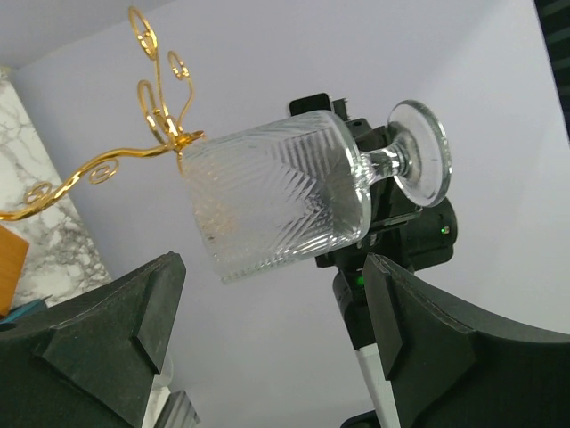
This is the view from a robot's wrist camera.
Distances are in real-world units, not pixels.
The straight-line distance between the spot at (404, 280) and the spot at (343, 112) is 26.3 centimeters.
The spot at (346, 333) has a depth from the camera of 75.4 centimeters.
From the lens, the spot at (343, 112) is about 34.0 centimeters away.
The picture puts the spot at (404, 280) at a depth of 10.9 centimeters.
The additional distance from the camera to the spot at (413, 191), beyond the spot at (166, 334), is 4.9 centimeters.
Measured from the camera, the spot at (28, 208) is 36.6 centimeters away.
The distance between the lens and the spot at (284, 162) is 13.9 centimeters.
